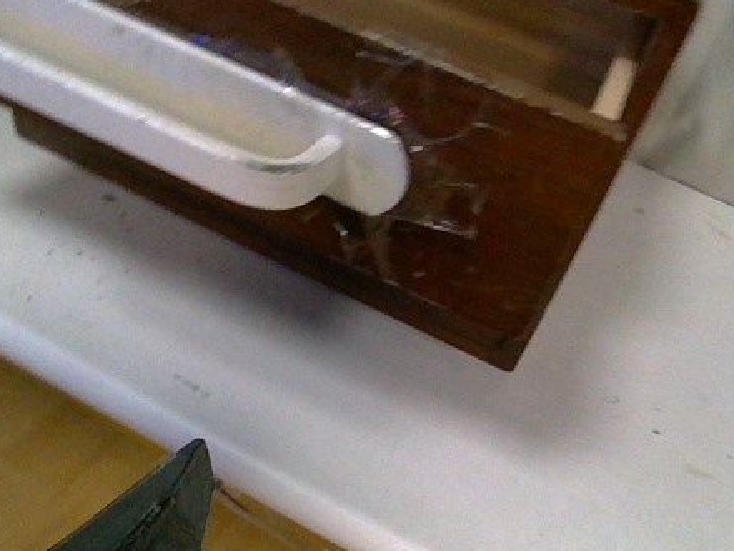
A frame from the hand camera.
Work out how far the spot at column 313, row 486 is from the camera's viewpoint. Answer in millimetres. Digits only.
300
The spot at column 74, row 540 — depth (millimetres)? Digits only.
79
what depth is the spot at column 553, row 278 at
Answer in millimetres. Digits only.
203
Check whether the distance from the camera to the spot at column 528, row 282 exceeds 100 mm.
Yes.
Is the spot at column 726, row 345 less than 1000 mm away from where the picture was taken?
Yes.
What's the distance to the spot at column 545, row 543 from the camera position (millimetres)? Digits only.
299
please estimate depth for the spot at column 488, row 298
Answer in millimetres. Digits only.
215
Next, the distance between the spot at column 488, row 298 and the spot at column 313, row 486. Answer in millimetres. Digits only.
138
